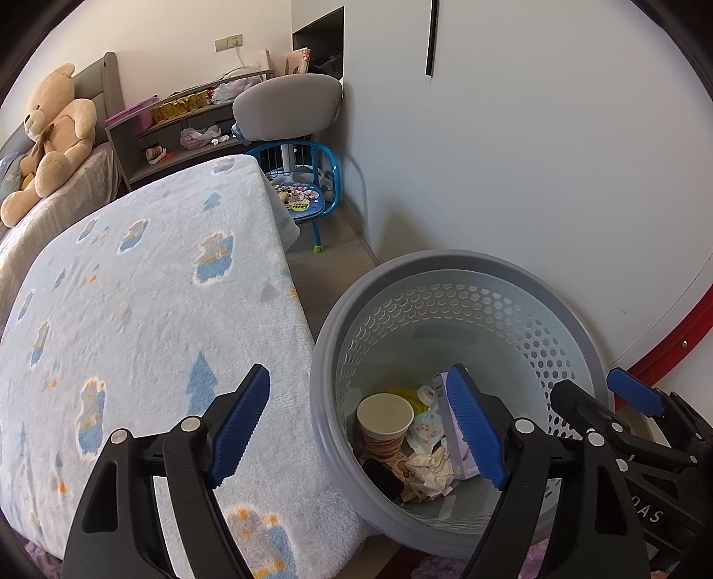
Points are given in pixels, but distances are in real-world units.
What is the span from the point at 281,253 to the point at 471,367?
0.928 ft

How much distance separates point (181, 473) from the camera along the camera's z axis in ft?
0.157

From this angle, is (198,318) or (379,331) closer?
(198,318)

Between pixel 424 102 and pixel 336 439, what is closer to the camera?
pixel 336 439

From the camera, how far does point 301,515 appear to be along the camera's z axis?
134 mm

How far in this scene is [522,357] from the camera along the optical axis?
0.279 m

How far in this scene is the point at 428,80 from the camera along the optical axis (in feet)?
1.214

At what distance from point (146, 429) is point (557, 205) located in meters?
0.484

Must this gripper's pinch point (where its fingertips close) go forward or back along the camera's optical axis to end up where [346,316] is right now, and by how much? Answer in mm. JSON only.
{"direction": "forward", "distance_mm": 68}

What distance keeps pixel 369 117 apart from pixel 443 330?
63.8cm

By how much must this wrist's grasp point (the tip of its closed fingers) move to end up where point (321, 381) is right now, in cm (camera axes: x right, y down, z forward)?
(-2.2, 1.3, 3.3)

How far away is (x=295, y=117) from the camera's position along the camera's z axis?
2.331 ft

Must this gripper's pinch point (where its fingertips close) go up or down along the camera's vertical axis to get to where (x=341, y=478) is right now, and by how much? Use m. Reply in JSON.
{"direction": "down", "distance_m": 0.062}

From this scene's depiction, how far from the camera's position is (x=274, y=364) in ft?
0.666

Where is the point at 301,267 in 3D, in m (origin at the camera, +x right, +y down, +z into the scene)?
(-0.192, -0.123, 0.911)

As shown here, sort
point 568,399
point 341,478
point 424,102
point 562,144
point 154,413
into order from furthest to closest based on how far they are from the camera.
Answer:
point 424,102 → point 562,144 → point 154,413 → point 341,478 → point 568,399

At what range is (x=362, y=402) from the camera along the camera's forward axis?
336mm

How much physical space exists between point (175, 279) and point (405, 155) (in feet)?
1.733

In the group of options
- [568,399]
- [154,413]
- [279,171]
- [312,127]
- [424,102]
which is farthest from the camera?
[279,171]

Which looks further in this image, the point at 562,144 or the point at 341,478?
the point at 562,144

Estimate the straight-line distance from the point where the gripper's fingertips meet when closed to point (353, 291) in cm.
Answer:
9.5

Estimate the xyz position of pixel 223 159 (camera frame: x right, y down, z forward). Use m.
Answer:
(-0.289, -0.311, 0.477)

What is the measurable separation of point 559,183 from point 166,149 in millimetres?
1617

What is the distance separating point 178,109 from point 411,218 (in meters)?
1.547

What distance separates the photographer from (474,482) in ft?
1.027

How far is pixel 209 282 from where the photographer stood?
256 mm

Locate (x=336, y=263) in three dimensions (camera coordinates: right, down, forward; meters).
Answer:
(-0.074, -0.136, 0.921)
